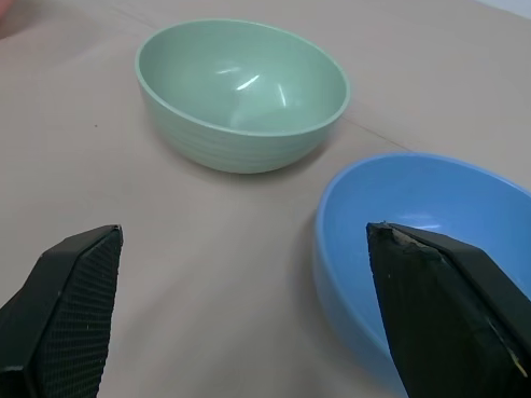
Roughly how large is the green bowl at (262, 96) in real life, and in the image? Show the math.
Real span ≈ 12.1 cm
Opposite edges: (143, 96), (349, 96)
Apparent span = 349 - 143 = 206 px
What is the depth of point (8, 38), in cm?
35.8
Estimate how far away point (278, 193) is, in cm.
27.0
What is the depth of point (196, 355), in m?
0.19
